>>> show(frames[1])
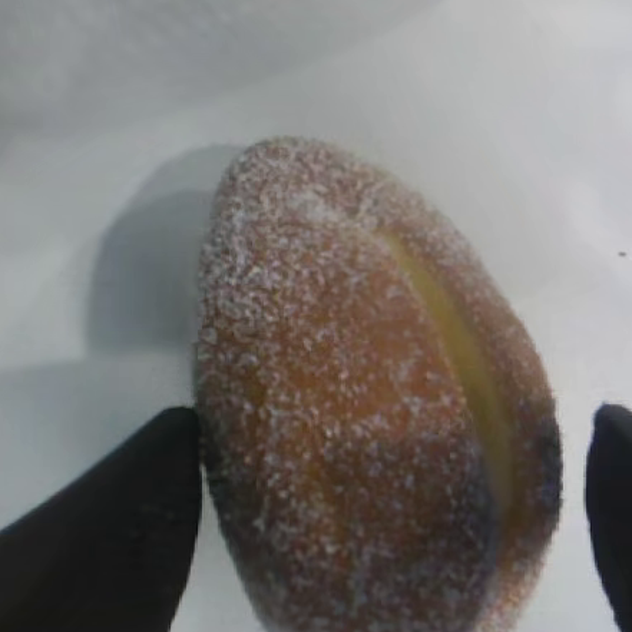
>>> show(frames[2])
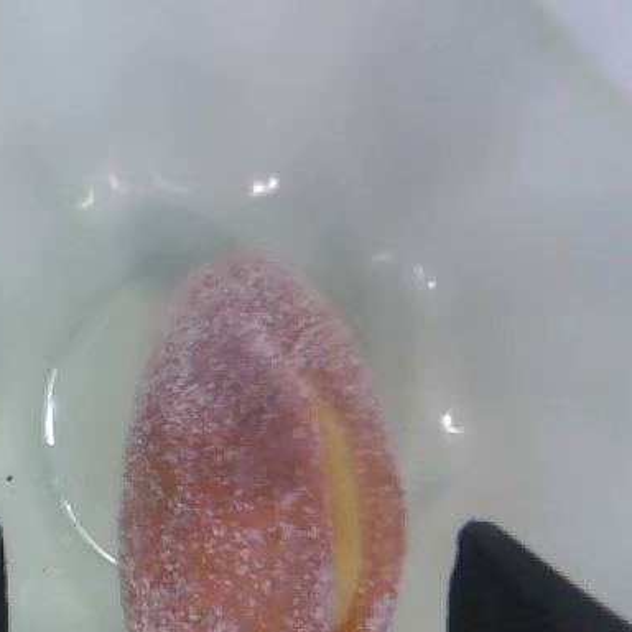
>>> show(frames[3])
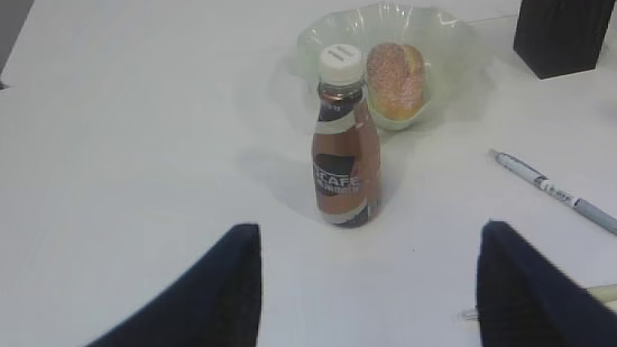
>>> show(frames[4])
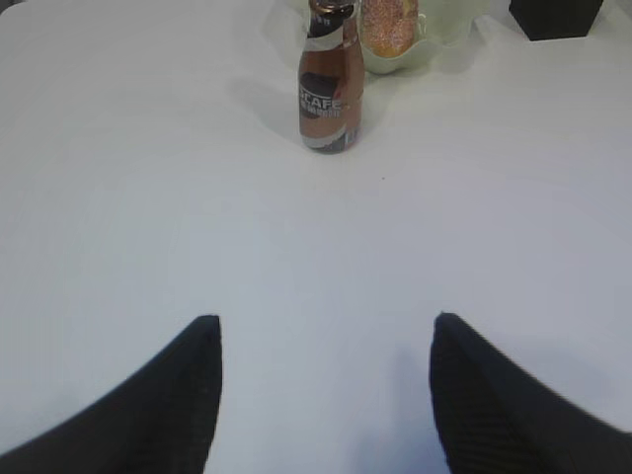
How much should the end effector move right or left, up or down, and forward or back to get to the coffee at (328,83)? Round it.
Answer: The fingertips need to go 0 inches to the right, 1 inch up and 12 inches forward.
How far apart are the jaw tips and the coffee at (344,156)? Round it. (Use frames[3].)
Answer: approx 12 inches
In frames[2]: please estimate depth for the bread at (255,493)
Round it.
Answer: Maybe 6 inches.
